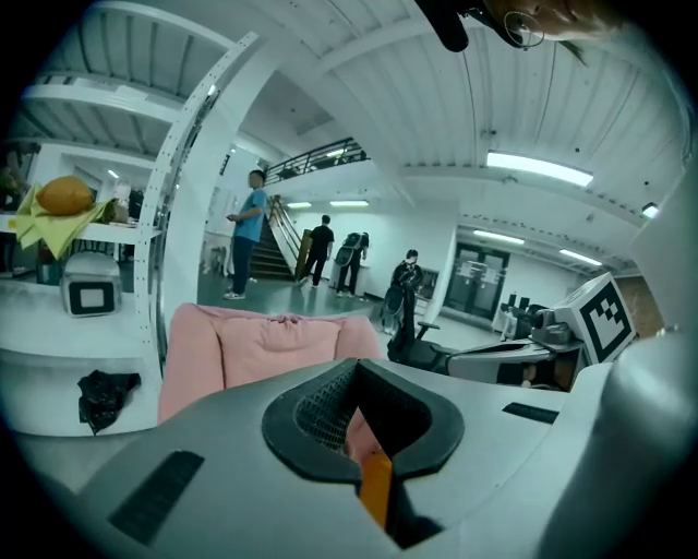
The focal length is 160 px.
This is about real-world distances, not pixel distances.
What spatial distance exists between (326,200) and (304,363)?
16.202ft

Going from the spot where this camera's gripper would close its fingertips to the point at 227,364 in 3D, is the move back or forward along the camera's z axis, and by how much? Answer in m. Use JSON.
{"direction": "forward", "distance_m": 0.236}

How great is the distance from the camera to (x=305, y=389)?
66mm

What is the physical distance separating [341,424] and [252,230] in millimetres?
2189

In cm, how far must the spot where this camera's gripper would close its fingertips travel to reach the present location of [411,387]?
4.8

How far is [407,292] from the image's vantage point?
125.8 centimetres

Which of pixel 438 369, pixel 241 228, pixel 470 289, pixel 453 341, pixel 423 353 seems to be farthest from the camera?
pixel 470 289

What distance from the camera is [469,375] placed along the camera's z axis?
131 mm

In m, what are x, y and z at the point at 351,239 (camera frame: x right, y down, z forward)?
(-0.020, -0.797, 3.313)

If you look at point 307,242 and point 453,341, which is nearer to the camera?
point 453,341

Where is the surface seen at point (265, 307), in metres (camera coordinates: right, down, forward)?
(-1.130, 0.372, 1.986)

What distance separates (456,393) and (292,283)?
3737 mm

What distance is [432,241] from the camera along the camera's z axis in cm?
330.9

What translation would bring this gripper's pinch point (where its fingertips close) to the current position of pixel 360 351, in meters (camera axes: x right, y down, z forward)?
(0.018, 0.194, 0.429)

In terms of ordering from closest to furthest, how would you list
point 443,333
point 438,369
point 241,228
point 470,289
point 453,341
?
point 438,369
point 241,228
point 453,341
point 443,333
point 470,289

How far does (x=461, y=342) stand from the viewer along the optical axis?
2914mm

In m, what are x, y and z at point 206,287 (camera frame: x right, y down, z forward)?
(-2.055, 0.126, 1.886)

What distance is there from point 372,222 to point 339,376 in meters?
4.16

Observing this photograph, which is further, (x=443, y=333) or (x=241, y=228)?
(x=443, y=333)

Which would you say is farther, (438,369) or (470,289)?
(470,289)

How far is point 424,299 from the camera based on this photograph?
10.343 ft

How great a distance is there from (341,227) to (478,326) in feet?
16.19

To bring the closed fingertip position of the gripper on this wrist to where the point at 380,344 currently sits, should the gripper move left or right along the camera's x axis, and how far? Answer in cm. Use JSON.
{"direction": "right", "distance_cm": 9.2}

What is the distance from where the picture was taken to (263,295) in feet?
7.72

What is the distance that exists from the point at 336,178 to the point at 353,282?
97.47 inches

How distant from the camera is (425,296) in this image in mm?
3250

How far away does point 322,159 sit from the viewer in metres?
3.78
